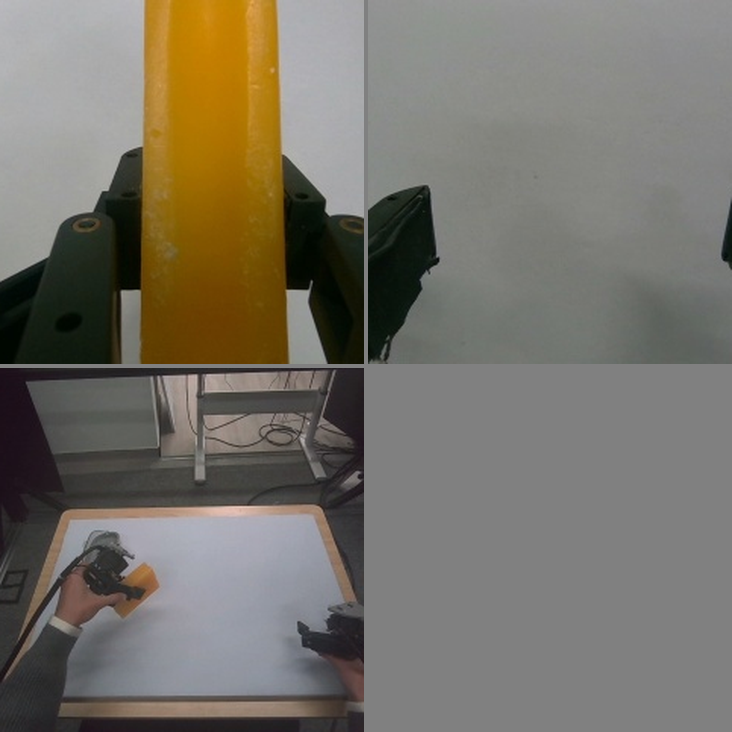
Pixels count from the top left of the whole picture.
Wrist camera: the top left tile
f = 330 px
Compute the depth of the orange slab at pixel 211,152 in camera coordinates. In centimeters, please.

approximately 7.5 cm

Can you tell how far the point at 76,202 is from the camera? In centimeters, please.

approximately 19.6 cm

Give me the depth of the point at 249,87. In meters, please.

approximately 0.077 m

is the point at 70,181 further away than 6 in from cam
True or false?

true

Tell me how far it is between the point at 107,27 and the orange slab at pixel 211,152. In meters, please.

approximately 0.184 m

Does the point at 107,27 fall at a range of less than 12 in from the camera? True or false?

true

